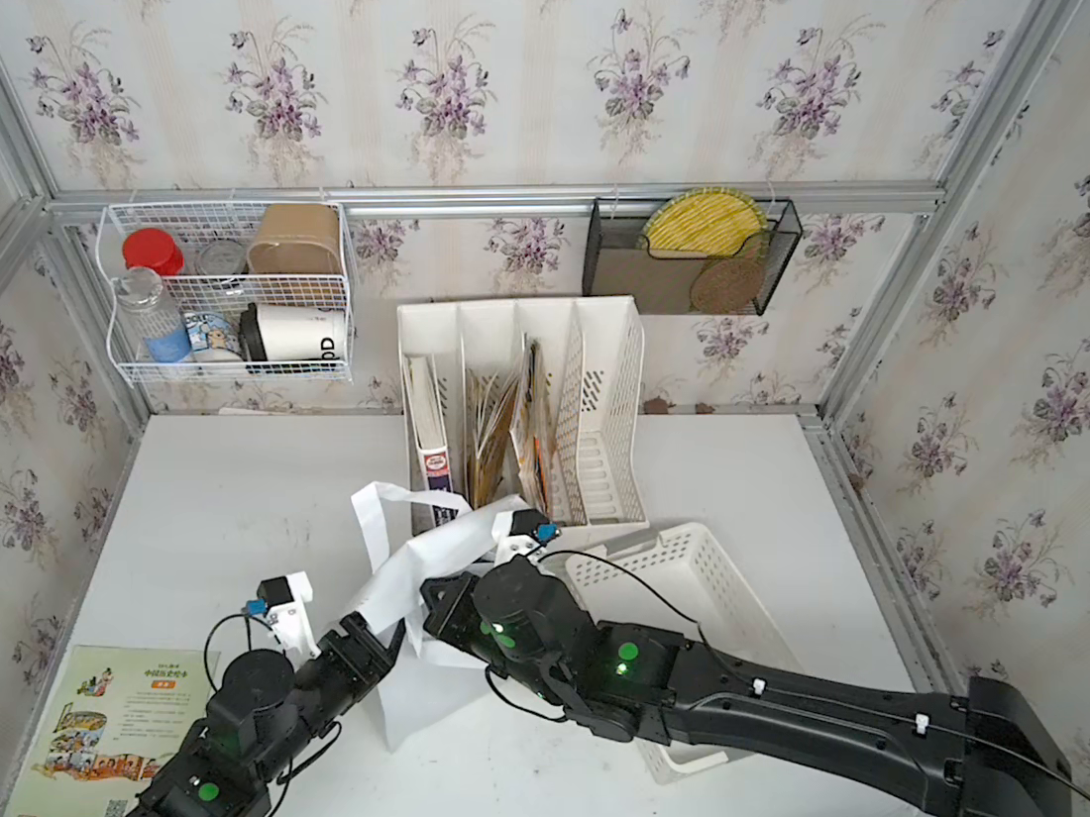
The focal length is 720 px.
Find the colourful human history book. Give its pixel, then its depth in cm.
(532, 405), 92.3 cm
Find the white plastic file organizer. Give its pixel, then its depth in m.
(540, 398), 0.902 m
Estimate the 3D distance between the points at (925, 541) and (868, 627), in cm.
18.2
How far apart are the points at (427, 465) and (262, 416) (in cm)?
49.7
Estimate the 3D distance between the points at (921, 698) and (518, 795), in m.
0.502
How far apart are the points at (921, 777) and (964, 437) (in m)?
0.730
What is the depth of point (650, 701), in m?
0.518
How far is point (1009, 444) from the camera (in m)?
0.910
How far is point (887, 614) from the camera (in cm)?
100.1
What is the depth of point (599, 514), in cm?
107.6
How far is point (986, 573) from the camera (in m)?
0.950
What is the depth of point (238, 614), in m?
0.687
